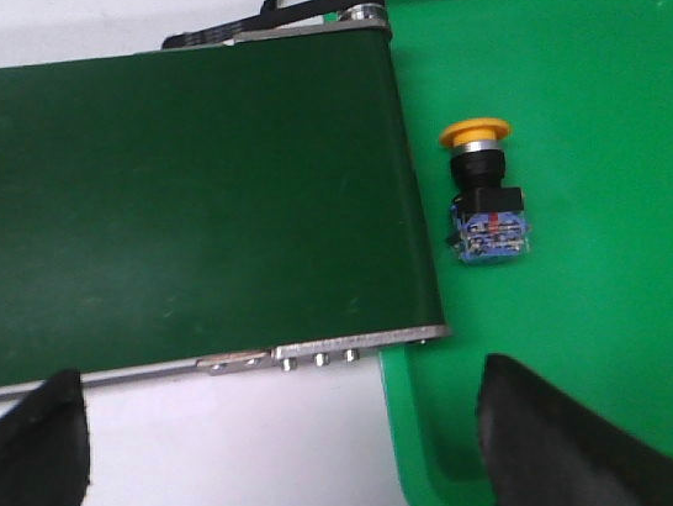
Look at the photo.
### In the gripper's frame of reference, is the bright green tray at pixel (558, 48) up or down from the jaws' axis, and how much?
0.052 meters up

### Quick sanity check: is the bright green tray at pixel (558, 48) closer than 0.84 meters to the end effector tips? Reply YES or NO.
YES

